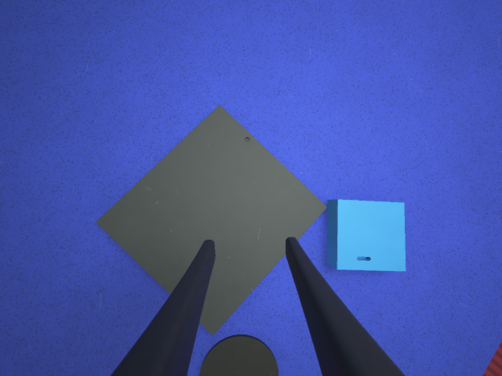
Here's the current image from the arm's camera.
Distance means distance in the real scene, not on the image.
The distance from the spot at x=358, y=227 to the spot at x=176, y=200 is 23.0 centimeters.
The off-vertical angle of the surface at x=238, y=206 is 90 deg.
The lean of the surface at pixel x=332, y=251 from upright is 0 deg.
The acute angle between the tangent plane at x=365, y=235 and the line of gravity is 90 deg.
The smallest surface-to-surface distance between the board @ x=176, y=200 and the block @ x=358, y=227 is 0.4 centimeters.
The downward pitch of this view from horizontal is 84 deg.
